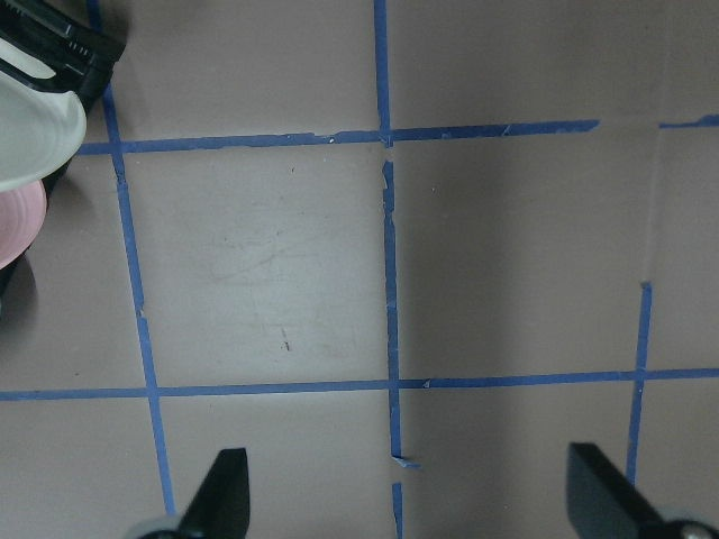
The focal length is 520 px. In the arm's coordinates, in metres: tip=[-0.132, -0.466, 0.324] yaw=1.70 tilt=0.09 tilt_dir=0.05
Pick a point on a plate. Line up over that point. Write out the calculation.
Plate: at (24, 204)
Where the gripper would land: (380, 262)
Offset right in the image ≈ -0.291 m
Offset up in the image ≈ 0.065 m
Image right, in the arm's axes = (cos(yaw), sin(yaw)) = (cos(1.70), sin(1.70)) = (-0.129, 0.992)
Image up, in the arm's axes = (-sin(yaw), cos(yaw)) = (-0.992, -0.129)
Move = offset right · image right + offset up · image up = -0.291 · (-0.129, 0.992) + 0.065 · (-0.992, -0.129) = (-0.027, -0.297) m
New position = tip + move = (-0.132, -0.466) + (-0.027, -0.297) = (-0.159, -0.763) m
Distance to move = √((-0.027)² + (-0.297)²) = 0.298 m
Already lined up (within 0.02 m)? 0.298 ≥ 0.02, so no
